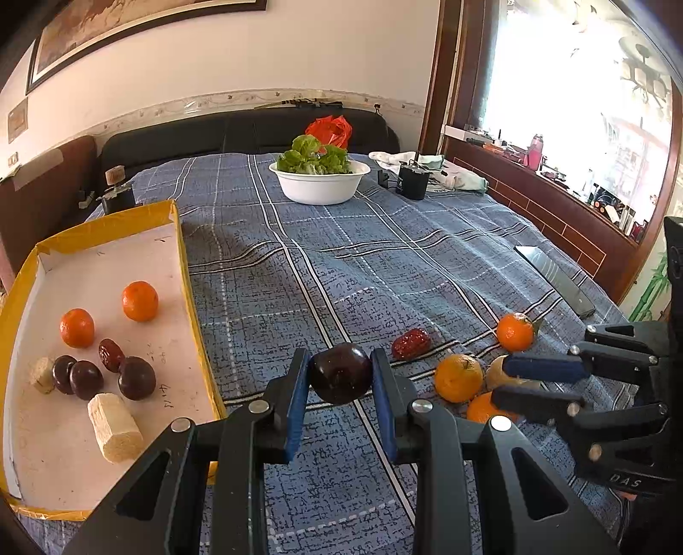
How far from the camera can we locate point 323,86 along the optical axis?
1.30 m

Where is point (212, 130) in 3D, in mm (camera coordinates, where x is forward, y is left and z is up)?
(1116, 695, 849)

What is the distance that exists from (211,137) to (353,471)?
153.1 cm

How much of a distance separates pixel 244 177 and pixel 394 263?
1.160 feet

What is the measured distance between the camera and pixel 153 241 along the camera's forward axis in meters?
0.26

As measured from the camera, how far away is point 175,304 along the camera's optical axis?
0.19 m

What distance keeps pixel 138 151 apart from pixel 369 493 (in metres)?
1.69

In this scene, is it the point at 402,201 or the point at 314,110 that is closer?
the point at 402,201

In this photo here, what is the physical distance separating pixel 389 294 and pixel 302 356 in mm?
136

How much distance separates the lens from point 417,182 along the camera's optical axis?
1.412 feet

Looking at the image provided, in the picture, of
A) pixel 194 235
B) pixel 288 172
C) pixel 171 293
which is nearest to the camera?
pixel 171 293

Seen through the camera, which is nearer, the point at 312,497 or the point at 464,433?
the point at 464,433

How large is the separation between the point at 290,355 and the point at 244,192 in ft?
1.06

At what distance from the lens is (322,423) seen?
14.0cm

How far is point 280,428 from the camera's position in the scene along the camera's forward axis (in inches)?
2.80

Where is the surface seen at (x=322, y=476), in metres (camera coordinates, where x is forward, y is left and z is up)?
(0.115, 0.010, -0.102)

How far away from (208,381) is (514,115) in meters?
1.77

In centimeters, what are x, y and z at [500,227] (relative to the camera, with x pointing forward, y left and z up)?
(39.8, -28.4, 10.6)

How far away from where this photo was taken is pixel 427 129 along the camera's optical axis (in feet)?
4.68

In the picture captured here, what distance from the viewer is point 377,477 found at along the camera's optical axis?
116 millimetres

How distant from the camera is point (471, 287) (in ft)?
0.84

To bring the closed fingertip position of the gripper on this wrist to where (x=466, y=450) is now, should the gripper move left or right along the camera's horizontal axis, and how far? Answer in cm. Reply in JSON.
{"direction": "right", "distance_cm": 3.9}

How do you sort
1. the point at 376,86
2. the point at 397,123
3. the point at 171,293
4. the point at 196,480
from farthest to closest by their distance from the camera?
the point at 397,123
the point at 376,86
the point at 171,293
the point at 196,480

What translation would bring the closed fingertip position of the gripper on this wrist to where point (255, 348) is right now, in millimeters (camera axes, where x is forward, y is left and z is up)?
(47, 61, -9)

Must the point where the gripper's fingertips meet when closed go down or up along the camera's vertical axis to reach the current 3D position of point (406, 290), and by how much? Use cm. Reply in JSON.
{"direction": "up", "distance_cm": 3.1}

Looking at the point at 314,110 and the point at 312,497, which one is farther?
the point at 314,110

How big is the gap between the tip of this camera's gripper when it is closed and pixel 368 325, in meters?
0.08
